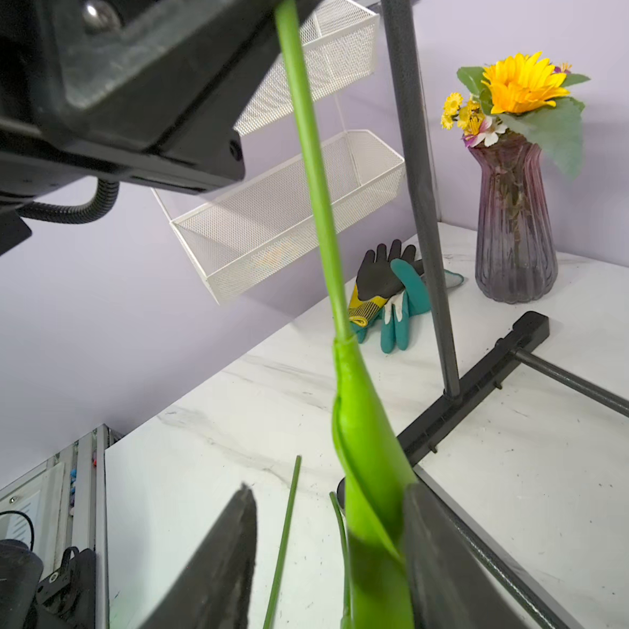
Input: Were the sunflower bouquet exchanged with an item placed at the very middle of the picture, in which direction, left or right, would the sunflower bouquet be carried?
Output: left
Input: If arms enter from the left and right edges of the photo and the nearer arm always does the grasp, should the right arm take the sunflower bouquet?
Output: yes
